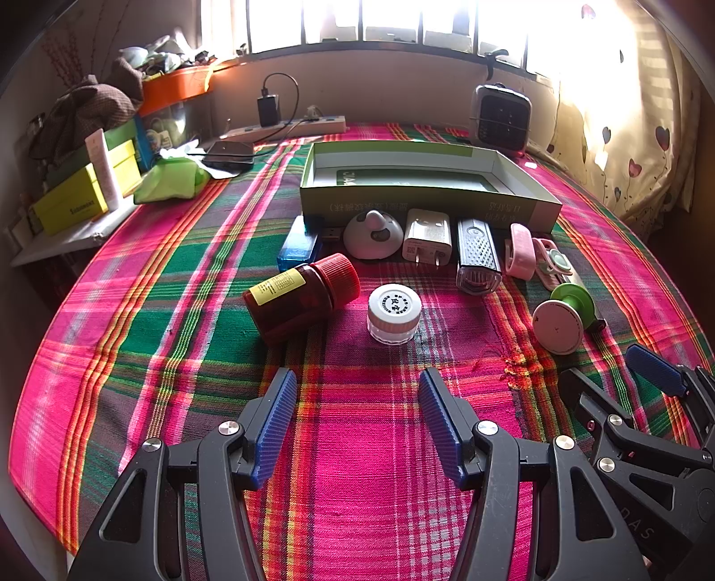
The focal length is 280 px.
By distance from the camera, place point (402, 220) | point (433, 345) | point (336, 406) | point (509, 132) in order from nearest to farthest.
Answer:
point (336, 406), point (433, 345), point (402, 220), point (509, 132)

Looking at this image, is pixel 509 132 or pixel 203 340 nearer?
pixel 203 340

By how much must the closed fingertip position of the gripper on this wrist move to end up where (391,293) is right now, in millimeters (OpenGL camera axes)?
(18, 40, -7)

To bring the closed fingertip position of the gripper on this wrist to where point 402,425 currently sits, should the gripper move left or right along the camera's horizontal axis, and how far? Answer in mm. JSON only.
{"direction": "right", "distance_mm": 20}

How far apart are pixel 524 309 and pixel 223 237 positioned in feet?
0.776

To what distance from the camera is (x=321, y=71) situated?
47.4 cm

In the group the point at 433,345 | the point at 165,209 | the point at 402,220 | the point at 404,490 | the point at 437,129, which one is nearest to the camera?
the point at 404,490

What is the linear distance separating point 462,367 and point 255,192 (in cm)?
26.4

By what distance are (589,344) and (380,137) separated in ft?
1.488

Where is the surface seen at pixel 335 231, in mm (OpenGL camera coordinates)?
(-15, 53, -196)

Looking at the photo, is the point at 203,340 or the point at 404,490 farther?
the point at 203,340

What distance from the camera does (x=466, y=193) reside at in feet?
0.627

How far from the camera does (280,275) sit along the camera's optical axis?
13.0 cm

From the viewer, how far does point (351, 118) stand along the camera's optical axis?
0.558m

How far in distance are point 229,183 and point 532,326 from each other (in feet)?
1.140

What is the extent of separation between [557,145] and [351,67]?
559 millimetres

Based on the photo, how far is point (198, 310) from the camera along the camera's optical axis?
6.12 inches

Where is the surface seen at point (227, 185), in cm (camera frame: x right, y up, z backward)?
(-16.0, 14.6, -29.1)

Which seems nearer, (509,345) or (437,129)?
(509,345)

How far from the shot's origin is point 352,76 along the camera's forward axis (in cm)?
48.3

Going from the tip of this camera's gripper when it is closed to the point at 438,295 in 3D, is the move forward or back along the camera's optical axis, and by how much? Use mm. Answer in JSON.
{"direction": "forward", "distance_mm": 32}

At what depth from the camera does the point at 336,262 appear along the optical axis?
138 millimetres

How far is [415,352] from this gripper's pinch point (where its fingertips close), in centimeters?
3.2

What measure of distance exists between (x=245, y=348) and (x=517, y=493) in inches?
5.36

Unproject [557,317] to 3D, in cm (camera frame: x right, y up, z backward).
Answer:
(10.9, -0.8, -12.0)

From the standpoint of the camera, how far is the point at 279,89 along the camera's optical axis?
0.502 metres

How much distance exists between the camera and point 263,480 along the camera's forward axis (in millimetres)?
65
